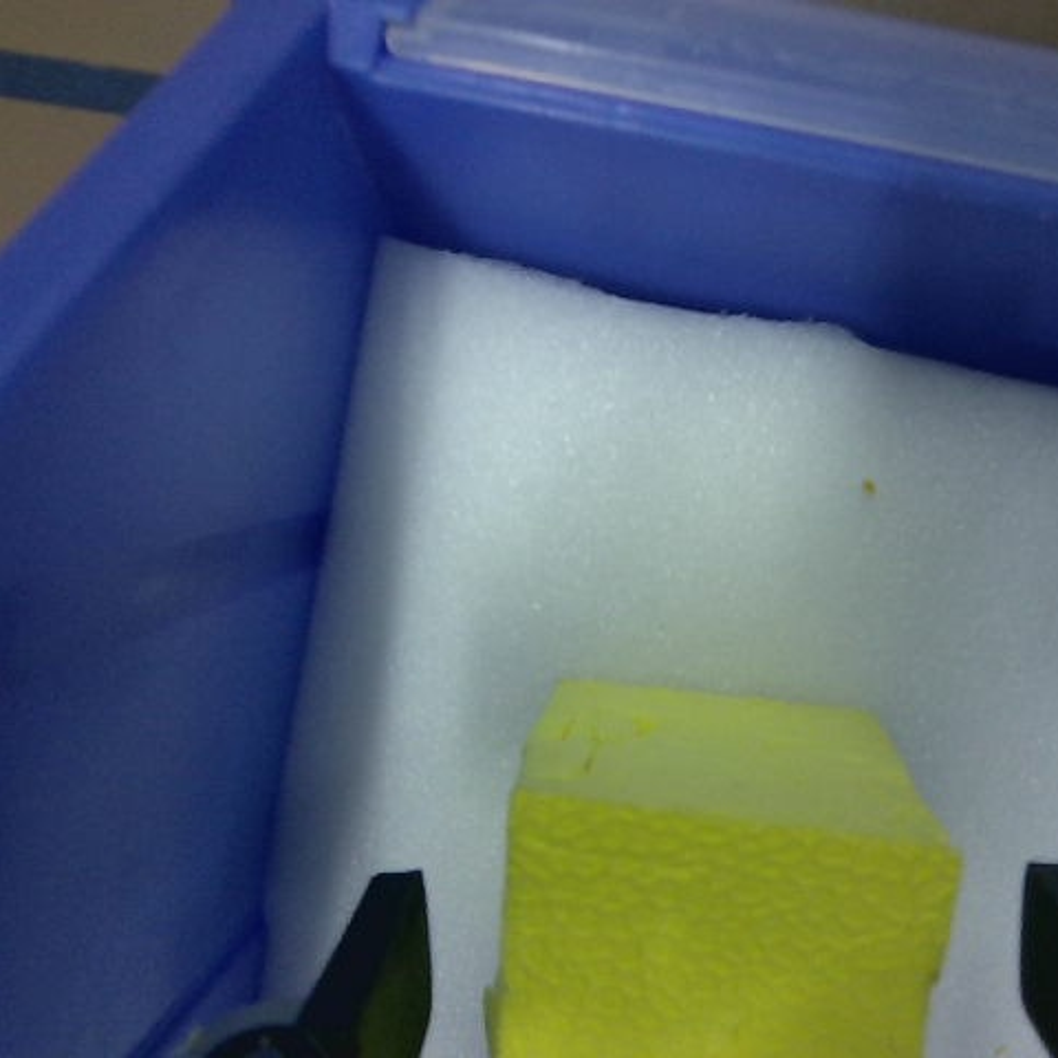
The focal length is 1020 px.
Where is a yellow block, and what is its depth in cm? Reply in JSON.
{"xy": [732, 876], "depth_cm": 13.3}
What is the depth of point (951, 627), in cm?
18.4
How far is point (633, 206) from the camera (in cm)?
16.3
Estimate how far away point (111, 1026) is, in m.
0.156
